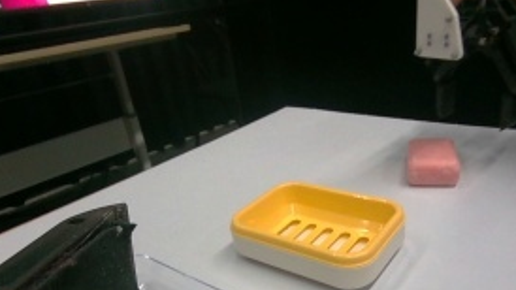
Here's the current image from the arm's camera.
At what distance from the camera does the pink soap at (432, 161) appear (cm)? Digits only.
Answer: 43.0
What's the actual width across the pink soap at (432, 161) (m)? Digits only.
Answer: 0.051
